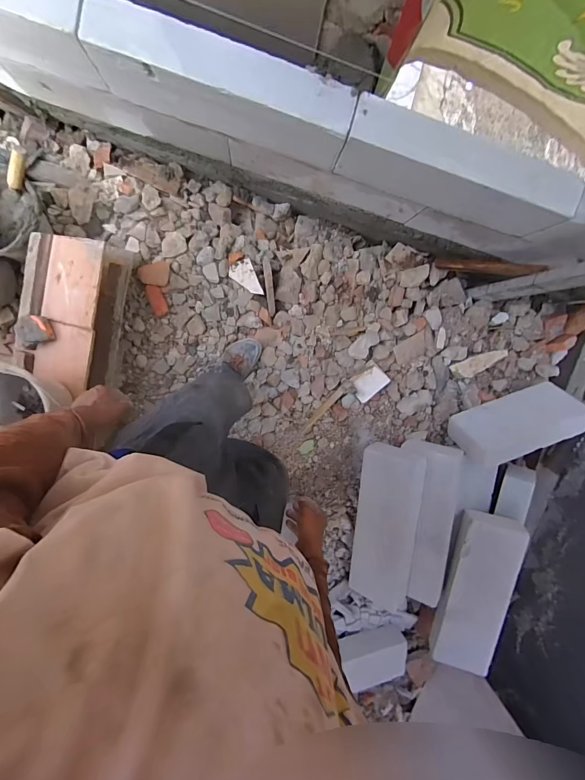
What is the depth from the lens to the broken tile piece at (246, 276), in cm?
131.3
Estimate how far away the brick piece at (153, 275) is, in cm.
127.1
